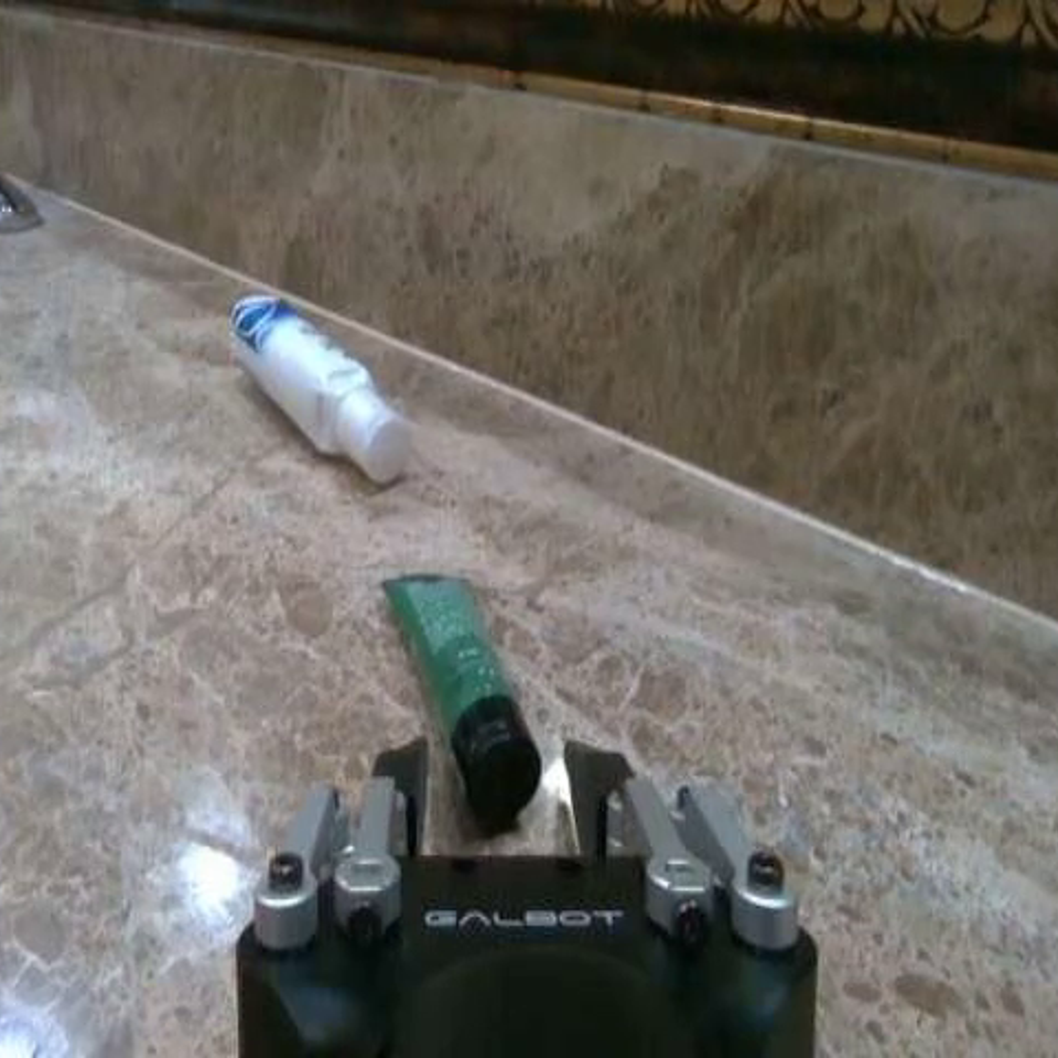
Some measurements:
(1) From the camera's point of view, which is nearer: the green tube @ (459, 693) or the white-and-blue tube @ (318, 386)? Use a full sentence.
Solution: When the green tube @ (459, 693) and the white-and-blue tube @ (318, 386) are compared by distance to the camera, the closer is the green tube.
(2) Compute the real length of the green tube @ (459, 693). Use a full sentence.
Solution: The maximum extent of the green tube @ (459, 693) is roughly 84 mm.
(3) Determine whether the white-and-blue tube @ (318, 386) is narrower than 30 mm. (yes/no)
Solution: No.
